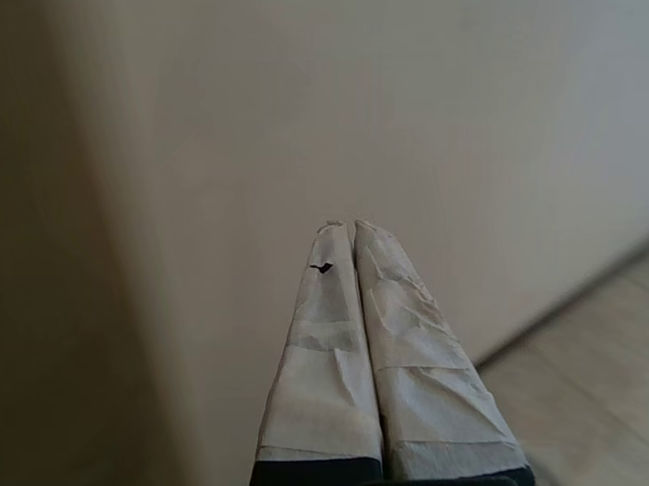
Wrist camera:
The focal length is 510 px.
From the camera's point of view, is pixel column 162, row 109 or the white wall at column 432, row 115 farther away? Answer in JSON.
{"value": "white wall at column 432, row 115"}
From the camera's point of view, is pixel column 382, row 193 or pixel column 411, row 68 farther away? Answer in JSON.
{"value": "pixel column 382, row 193"}
From the camera's point of view, is pixel column 358, row 2 or pixel column 371, row 114 farther away? Answer in JSON.
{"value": "pixel column 371, row 114"}
From the camera's point of view, is pixel column 56, row 219 or pixel column 76, row 328 farther away? Answer in JSON.
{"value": "pixel column 76, row 328"}
